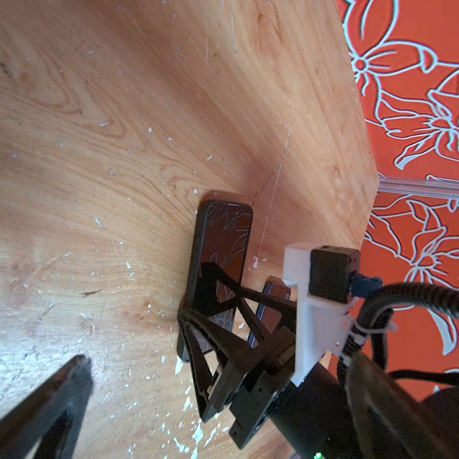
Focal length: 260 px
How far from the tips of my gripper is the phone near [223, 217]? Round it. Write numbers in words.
Sixteen centimetres.
